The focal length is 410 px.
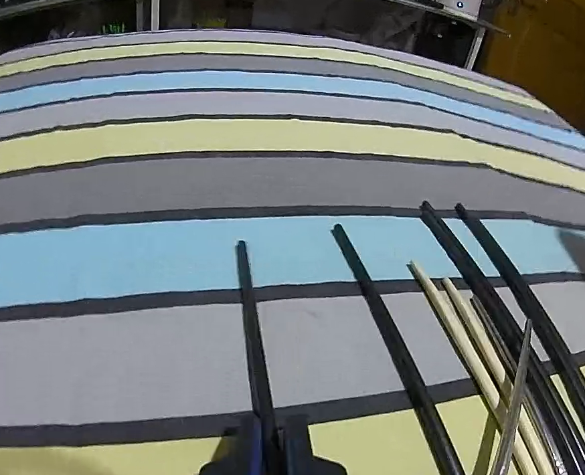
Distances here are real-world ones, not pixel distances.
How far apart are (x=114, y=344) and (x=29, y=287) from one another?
0.161 ft

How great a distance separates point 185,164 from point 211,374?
0.412 ft

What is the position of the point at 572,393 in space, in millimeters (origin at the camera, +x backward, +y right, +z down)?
(-143, 127, 62)

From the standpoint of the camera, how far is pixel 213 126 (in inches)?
9.93

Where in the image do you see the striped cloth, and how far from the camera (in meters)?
(142,197), 0.190 meters

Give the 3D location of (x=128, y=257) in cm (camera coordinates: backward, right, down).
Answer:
(-16.0, -6.7, 0.7)

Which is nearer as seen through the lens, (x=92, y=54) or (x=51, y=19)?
(x=92, y=54)

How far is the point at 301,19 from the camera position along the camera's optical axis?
1.340 metres

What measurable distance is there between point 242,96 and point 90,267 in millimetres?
190

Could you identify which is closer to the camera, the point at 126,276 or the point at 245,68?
the point at 126,276

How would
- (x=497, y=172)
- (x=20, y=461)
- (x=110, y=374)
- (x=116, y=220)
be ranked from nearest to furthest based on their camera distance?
(x=20, y=461), (x=110, y=374), (x=116, y=220), (x=497, y=172)

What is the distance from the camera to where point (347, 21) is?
1370mm

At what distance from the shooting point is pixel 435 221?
211mm

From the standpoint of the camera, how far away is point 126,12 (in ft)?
3.022

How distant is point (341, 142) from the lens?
0.853 ft

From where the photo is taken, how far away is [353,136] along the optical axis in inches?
10.65

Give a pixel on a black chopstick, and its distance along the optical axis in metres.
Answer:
(252, 330), 0.143 metres

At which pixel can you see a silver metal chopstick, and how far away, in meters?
(510, 417), 0.125 meters

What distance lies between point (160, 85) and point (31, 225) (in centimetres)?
17.5

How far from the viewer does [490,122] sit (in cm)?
37.5
